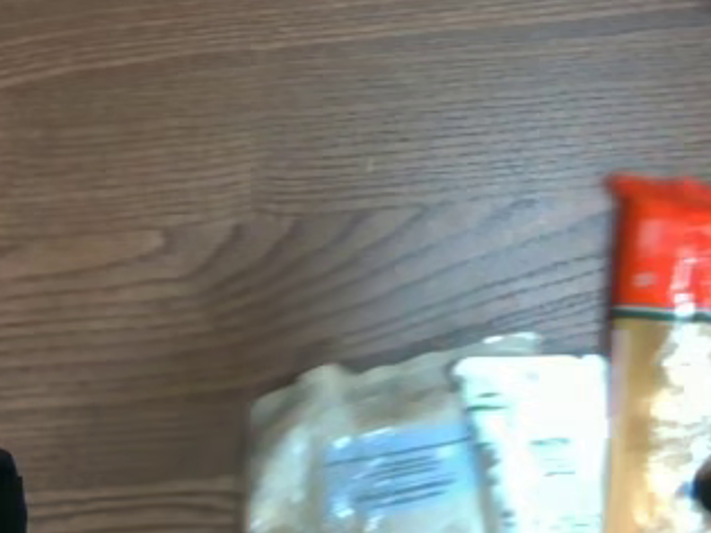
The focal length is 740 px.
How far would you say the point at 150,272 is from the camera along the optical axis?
371 mm

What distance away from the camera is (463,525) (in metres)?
0.323

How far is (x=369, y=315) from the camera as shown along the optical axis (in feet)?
1.193

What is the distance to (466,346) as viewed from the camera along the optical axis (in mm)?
360

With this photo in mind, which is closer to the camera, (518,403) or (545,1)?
(518,403)

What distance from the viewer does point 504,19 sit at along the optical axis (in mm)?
372

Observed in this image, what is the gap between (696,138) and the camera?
0.362m

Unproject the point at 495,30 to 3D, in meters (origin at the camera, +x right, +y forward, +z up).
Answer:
(0.073, 0.372, 0.123)

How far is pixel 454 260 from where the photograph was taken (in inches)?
14.31

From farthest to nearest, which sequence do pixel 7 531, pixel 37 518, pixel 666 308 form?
pixel 37 518, pixel 666 308, pixel 7 531

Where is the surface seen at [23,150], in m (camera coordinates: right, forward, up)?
(-0.168, 0.380, 0.060)

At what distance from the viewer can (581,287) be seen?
0.359 metres

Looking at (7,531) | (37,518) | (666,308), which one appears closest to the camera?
(7,531)

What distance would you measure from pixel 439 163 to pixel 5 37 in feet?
0.769

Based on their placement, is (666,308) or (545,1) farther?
(545,1)

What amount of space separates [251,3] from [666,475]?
1.006 feet

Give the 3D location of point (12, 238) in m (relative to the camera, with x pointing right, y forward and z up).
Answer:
(-0.171, 0.376, 0.015)

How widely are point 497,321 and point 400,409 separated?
6.5 cm

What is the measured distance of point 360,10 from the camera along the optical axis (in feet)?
1.235

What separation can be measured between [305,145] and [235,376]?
119 mm

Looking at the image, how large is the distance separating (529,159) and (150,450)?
235mm

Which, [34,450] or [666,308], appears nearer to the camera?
[666,308]

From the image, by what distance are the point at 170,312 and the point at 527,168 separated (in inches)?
7.55
